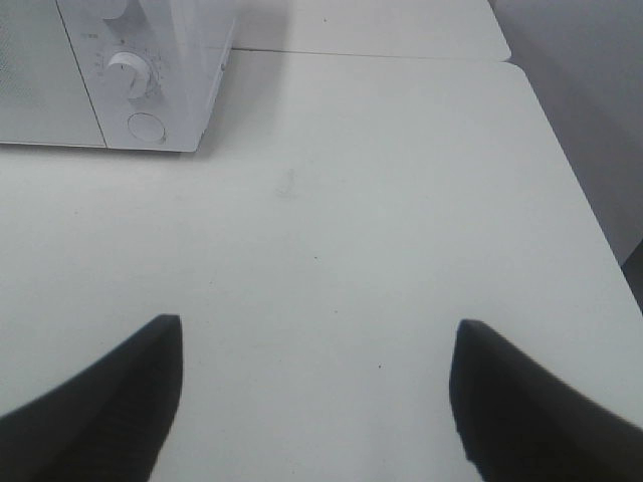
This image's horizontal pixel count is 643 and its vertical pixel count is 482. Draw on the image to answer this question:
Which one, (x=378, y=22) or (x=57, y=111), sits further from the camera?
(x=378, y=22)

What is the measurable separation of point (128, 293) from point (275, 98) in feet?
1.003

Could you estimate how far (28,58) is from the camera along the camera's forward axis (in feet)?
1.449

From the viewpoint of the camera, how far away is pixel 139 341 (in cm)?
10.5

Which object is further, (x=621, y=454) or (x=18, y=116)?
(x=18, y=116)

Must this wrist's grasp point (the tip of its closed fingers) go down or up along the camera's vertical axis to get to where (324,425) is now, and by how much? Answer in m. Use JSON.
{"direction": "down", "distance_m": 0.107}

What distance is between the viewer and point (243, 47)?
69.3cm

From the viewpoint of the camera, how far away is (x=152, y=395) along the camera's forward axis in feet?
0.313

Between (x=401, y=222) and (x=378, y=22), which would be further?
(x=378, y=22)

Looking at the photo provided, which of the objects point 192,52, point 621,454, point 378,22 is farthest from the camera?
point 378,22

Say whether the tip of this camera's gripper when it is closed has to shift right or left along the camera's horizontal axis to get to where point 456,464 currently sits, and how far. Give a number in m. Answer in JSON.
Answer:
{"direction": "right", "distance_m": 0.087}

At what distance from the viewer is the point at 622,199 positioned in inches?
37.12

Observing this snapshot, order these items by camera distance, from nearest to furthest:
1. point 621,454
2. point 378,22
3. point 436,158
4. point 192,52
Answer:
1. point 621,454
2. point 192,52
3. point 436,158
4. point 378,22

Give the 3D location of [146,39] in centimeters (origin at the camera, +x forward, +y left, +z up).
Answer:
(42.5, 14.8, 15.3)

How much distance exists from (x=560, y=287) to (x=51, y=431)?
0.434 meters

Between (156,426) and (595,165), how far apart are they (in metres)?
0.988

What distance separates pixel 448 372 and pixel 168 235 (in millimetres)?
266

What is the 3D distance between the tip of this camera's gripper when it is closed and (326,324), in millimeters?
281

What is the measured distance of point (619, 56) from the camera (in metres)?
0.789

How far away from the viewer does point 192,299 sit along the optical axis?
41.0cm

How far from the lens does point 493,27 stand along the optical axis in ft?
2.489

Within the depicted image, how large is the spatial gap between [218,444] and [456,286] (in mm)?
225

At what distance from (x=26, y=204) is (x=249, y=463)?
0.325 meters

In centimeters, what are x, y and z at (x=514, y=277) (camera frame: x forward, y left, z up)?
(43.8, -16.7, -4.8)

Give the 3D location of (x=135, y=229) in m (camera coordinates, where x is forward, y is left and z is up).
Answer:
(0.460, 0.171, -0.007)

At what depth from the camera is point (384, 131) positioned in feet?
1.891

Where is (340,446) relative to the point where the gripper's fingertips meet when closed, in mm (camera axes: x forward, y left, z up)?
(215, -12, -118)
